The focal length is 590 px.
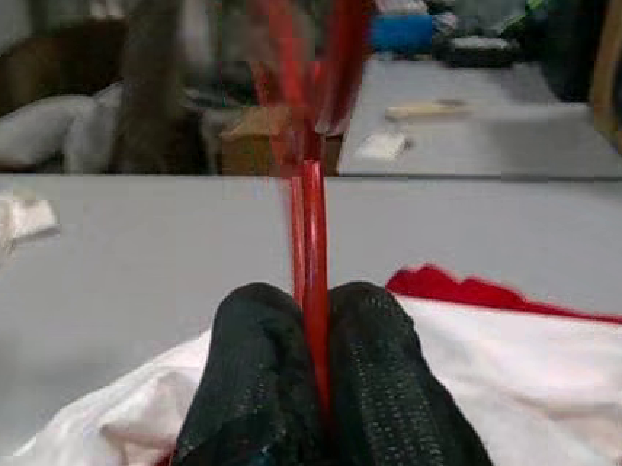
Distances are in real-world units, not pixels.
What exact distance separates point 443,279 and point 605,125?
1.665 feet

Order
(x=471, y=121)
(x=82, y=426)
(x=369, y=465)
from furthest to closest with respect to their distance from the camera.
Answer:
(x=471, y=121) > (x=82, y=426) > (x=369, y=465)

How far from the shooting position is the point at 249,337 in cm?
7.2

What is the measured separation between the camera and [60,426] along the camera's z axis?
0.288 meters

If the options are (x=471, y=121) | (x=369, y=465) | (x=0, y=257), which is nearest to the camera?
(x=369, y=465)

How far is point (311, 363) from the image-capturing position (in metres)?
0.074

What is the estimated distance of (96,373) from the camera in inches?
15.72

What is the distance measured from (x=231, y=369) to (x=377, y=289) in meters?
0.028

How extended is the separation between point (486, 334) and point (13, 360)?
0.329 metres

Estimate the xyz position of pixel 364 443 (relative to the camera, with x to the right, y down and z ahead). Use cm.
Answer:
(0.5, 2.2, 6.0)

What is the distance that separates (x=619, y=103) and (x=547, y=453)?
0.651m

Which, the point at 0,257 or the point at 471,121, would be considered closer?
the point at 0,257

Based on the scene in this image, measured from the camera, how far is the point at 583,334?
1.099 ft

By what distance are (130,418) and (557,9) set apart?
104.8cm

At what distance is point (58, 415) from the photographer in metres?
0.296

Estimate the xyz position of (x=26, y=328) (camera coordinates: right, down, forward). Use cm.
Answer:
(-22.6, 7.6, 45.2)

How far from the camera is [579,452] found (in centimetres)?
25.3

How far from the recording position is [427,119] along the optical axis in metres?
0.928

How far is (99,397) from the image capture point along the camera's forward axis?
299 mm

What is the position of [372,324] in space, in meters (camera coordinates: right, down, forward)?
(0.008, 0.012, 0.076)

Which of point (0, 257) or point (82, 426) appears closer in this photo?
point (82, 426)
